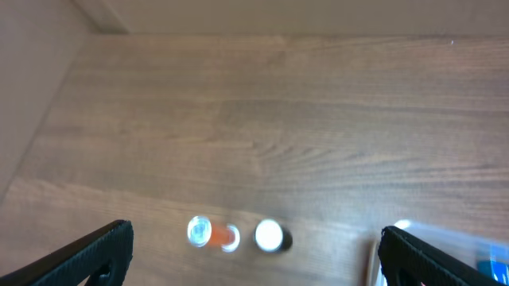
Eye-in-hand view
Measured across, the white cap at pixel (x=269, y=230) comes to 3 cm.
